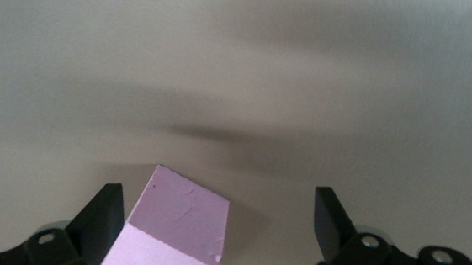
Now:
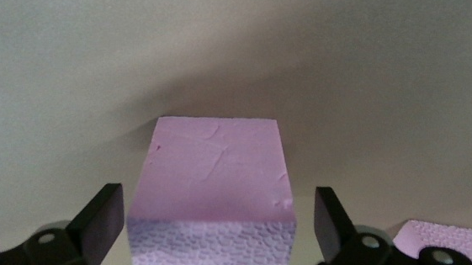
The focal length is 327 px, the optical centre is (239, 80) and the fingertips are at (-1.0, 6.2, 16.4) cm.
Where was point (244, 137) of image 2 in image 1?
[206, 204]
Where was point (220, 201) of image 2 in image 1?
[181, 238]
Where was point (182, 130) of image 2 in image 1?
[170, 181]
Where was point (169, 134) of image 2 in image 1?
[162, 179]
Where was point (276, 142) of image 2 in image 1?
[223, 217]
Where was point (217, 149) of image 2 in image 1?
[188, 204]
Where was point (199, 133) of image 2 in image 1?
[180, 188]
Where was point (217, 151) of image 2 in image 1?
[187, 206]
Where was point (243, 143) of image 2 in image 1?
[204, 208]
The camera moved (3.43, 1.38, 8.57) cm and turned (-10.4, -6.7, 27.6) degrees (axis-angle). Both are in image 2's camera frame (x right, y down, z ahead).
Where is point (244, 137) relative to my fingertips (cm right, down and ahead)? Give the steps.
Match in image 1: (206, 204)
Lens distortion: small
With the camera's turn undone = (206, 204) rotated by (10.4, 6.7, -27.6) degrees = (288, 135)
Disparity in x = 288 - 244 = 44 px
Pixels from centre = 288 - 239 = 49 px
Depth = (focal length * move right - pixels from centre * move ahead) / disparity = (327 * 3.43 - 49 * 8.57) / 44 = (1121.61 - 419.93) / 44 = 701.68 / 44 = 15.9 cm
Right of the camera = (x - centre x) * depth / focal length = (244 - 239) * 15.9 / 327 = 0.2 cm
Down from the camera = (y - centre y) * depth / focal length = (137 - 80) * 15.9 / 327 = 2.8 cm
From the fingertips = (right, down, depth) - fingertips = (0.2, 2.8, 15.9) - (-1.0, 6.2, 16.4) = (1.2, -3.4, -0.5) cm
Between the fingers? no
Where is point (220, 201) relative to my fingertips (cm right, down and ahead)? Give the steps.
Match in image 1: (181, 238)
Lens distortion: small
With the camera's turn undone = (181, 238) rotated by (10.4, 6.7, -27.6) degrees = (282, 171)
Disparity in x = 282 - 220 = 62 px
Pixels from centre = 282 - 239 = 43 px
Depth = (focal length * move right - pixels from centre * move ahead) / disparity = (327 * 3.43 - 43 * 8.57) / 62 = (1121.61 - 368.51) / 62 = 753.1 / 62 = 12.1 cm
Right of the camera = (x - centre x) * depth / focal length = (220 - 239) * 12.1 / 327 = -0.7 cm
Down from the camera = (y - centre y) * depth / focal length = (201 - 80) * 12.1 / 327 = 4.5 cm
From the fingertips = (right, down, depth) - fingertips = (-0.7, 4.5, 12.1) - (-1.0, 6.2, 16.4) = (0.3, -1.7, -4.3) cm
Between the fingers? no
